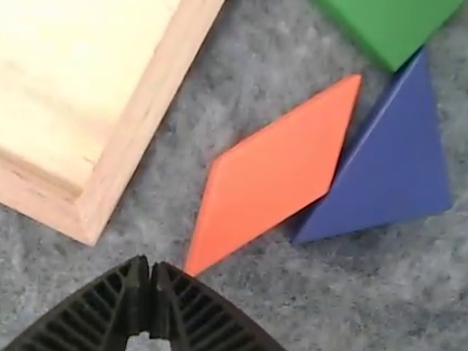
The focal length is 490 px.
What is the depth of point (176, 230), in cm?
15.2
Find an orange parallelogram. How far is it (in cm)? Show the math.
Pixel: (279, 169)
Endpoints: (249, 136), (296, 212)
Apparent span = sqrt((296 - 249)**2 + (212 - 136)**2) = 89 px
Actual span ~ 2.7 cm
Depth = focal length * actual span / apparent span = 490 * 2.7 / 89 = 14.9 cm
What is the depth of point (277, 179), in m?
0.143
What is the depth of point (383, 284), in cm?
15.9
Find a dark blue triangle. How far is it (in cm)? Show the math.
Pixel: (389, 179)
Endpoints: (355, 143), (450, 206)
Apparent span = sqrt((450 - 355)**2 + (206 - 143)**2) = 114 px
Actual span ~ 3.5 cm
Depth = focal length * actual span / apparent span = 490 * 3.5 / 114 = 15.0 cm
